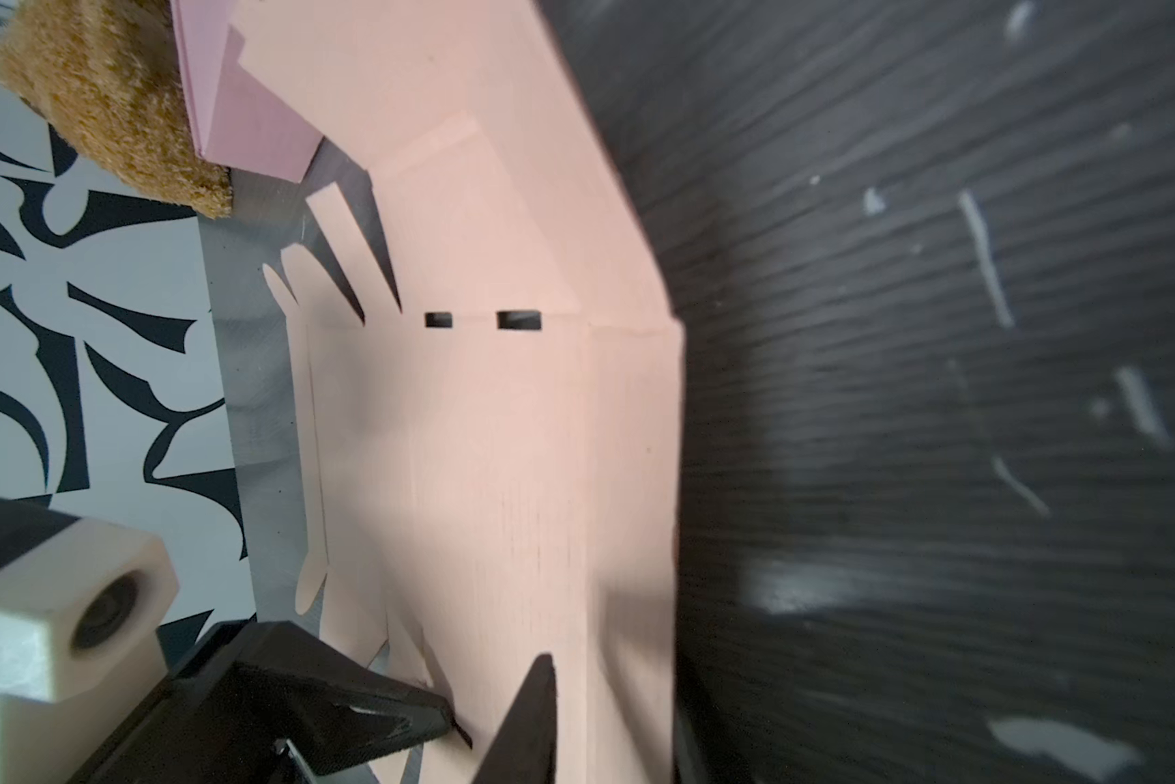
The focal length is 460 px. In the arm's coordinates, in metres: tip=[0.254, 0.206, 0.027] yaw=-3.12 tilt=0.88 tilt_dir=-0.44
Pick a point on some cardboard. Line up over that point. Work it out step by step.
Cardboard: pixel (493, 470)
Where the gripper would land: (629, 662)
Error right in the picture: about -0.044 m
Error up in the picture: about 0.033 m
Picture right, in the arm's axes = (cos(yaw), sin(yaw)) = (cos(-3.12), sin(-3.12)) = (-1.000, -0.022)
Picture up, in the arm's axes = (-sin(yaw), cos(yaw)) = (0.022, -1.000)
Move = error right * picture right + error up * picture up = -0.044 * (-1.000, -0.022) + 0.033 * (0.022, -1.000) = (0.045, -0.032) m
Goal = tip + move = (0.254, 0.206) + (0.045, -0.032) = (0.299, 0.174) m
Distance to move = sqrt(0.045^2 + (-0.032)^2) = 0.055 m
Lined up before the move (within 0.02 m)? 0.055 >= 0.02, so no
